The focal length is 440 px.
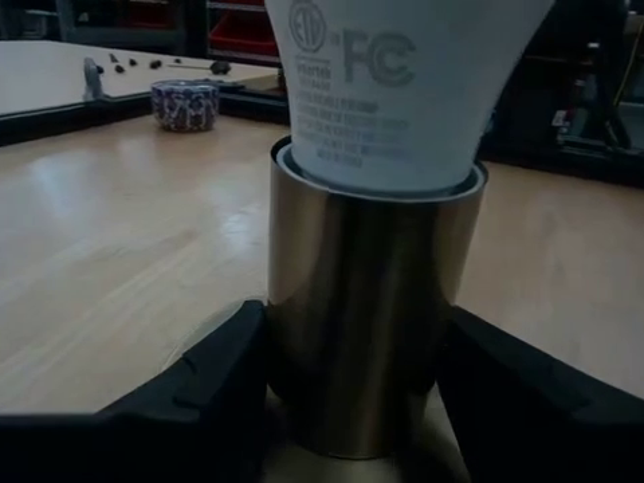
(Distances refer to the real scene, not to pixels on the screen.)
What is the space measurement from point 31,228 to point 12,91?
1.202 ft

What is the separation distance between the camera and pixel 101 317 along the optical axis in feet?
0.504

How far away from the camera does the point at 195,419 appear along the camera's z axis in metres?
0.055

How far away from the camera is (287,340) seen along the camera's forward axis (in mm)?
91

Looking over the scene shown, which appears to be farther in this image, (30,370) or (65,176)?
(65,176)

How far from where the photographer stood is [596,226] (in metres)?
0.274

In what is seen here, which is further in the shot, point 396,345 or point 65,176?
point 65,176

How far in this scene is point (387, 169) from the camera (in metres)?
0.068

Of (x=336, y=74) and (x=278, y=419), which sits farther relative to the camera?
(x=278, y=419)

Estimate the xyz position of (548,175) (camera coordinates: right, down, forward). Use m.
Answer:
(0.188, -0.055, 0.364)

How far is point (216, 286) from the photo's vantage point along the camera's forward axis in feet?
0.583

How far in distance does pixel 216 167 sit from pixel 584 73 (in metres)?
0.304

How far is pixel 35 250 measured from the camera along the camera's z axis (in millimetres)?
192

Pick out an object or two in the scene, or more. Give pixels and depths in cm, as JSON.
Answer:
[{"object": "brass-coloured socket", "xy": [373, 315], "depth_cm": 7.9}]

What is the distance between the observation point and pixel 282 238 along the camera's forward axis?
81 millimetres

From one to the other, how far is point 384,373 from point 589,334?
0.126 m

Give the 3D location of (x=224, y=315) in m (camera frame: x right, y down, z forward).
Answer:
(-0.036, 0.028, 0.161)

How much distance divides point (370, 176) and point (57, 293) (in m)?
0.149
